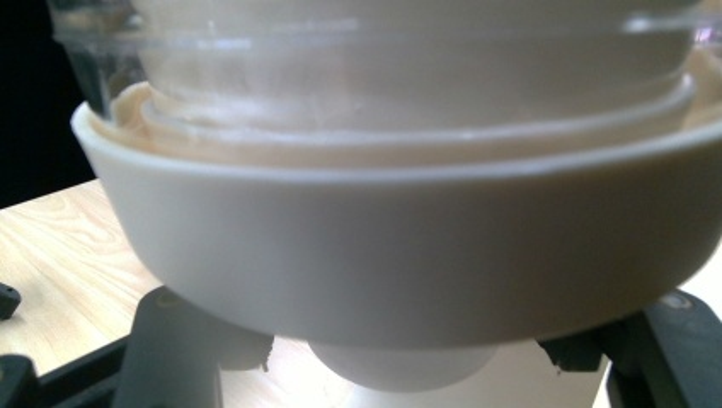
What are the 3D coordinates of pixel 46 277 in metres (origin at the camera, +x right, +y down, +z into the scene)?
(-0.281, 0.067, 0.329)

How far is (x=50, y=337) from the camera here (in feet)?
0.863

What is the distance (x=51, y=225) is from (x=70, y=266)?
0.117 metres

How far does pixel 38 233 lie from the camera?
0.404m

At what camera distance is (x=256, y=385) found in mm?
219

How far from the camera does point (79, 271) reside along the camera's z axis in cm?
33.8

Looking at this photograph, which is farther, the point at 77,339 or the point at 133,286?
the point at 133,286

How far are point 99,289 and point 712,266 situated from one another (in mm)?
507

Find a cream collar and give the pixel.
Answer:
[409,247]

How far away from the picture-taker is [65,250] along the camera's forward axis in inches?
14.62

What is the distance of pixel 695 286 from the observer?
0.912ft

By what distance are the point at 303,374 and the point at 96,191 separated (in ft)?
1.468

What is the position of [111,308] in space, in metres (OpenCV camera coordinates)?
(-0.195, 0.082, 0.288)

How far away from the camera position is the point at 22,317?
0.284 meters

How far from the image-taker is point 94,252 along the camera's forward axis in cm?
36.4

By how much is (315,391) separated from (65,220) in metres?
0.399

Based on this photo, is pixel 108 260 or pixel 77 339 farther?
pixel 108 260
